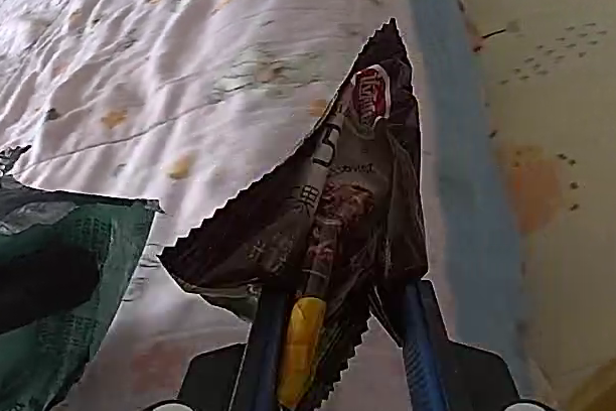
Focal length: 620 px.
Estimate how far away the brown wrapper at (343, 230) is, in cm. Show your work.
Real size ~ 3.5 cm
Edge pixels: (276, 165), (403, 288)
Apparent size = sqrt((403 - 276)**2 + (288 - 165)**2) = 177 px
Distance from the camera = focal length * real size / apparent size = 620 * 3.5 / 177 = 12.3 cm
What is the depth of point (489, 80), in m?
1.075
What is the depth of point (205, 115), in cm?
28.0
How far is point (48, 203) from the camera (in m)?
0.152
